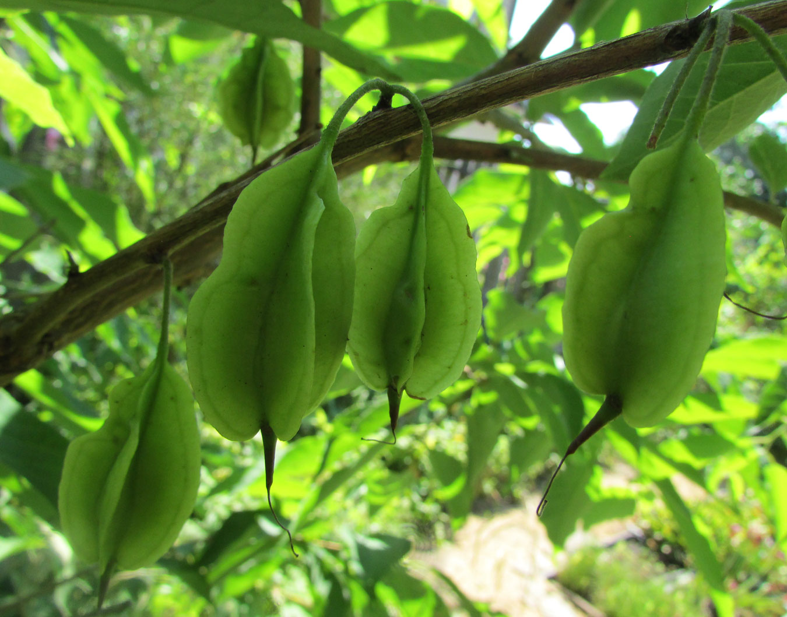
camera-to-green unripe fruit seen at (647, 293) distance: 3.2 inches.
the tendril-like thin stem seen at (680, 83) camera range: 3.3 inches.
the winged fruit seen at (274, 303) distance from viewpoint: 3.4 inches.
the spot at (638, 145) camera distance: 4.5 inches.
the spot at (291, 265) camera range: 3.5 inches.
